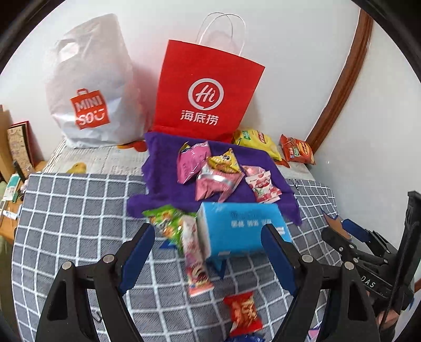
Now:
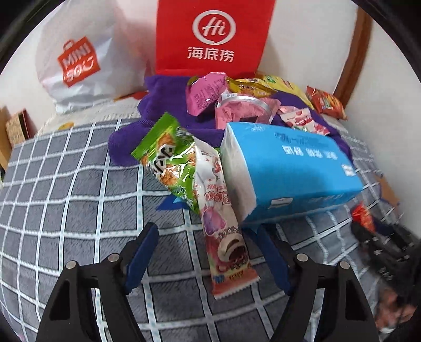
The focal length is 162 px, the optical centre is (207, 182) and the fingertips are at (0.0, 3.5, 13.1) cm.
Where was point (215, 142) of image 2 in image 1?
[194, 209]
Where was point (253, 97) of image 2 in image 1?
[223, 176]
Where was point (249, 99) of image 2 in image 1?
[219, 178]
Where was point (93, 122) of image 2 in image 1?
[107, 173]
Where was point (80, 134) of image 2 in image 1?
[98, 184]
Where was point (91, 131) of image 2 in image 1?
[106, 183]
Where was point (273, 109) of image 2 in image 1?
[237, 181]
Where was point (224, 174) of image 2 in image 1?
[198, 232]
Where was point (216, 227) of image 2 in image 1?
[192, 262]
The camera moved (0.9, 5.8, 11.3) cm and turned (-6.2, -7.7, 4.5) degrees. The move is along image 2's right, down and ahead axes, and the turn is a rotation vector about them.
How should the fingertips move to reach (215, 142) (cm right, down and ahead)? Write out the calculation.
In image 1: (194, 209)
Lens distortion: small
Without the rotation = (194, 209) rotated by (6.2, 7.7, -4.5) degrees = (217, 191)
Disparity in y = 191 - 142 = 49 px
Pixels from centre = 191 - 182 = 9 px
Depth = (focal length * move down - pixels from centre * move ahead) / disparity = (162 * 5.8 - 9 * 11.3) / 49 = (939.6 - 101.7) / 49 = 837.9 / 49 = 17.1 cm
Right of the camera = (x - centre x) * depth / focal length = (215 - 207) * 17.1 / 162 = 0.8 cm
Down from the camera = (y - centre y) * depth / focal length = (142 - 182) * 17.1 / 162 = -4.2 cm
From the fingertips = (right, down, depth) - fingertips = (0.8, -4.2, 17.1) - (0.0, 3.5, 13.1) = (0.8, -7.7, 4.0) cm
Between the fingers? no
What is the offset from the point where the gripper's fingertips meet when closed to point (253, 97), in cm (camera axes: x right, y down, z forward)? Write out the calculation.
In image 1: (223, 176)
Lens distortion: too large to triangulate
Depth by eye: about 17.5 cm
Right of the camera: about 5.7 cm
Down from the camera: about -10.5 cm
From the fingertips = (right, down, depth) - fingertips = (5.7, -10.5, 17.5) - (0.0, 3.5, 13.1) = (5.7, -14.0, 4.4) cm
Between the fingers? no
